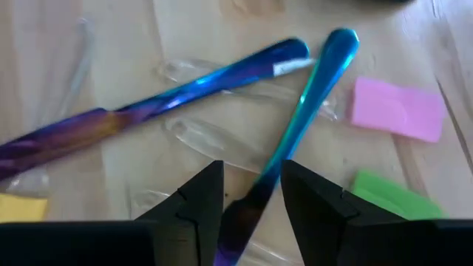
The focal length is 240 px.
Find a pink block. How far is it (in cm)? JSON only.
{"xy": [399, 110], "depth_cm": 15.0}
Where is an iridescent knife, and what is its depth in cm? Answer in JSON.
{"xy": [156, 100], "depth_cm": 14.4}
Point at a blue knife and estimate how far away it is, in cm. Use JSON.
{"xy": [295, 125], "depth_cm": 14.6}
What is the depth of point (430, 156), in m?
0.150
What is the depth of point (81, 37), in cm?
15.3
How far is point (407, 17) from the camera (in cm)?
16.6
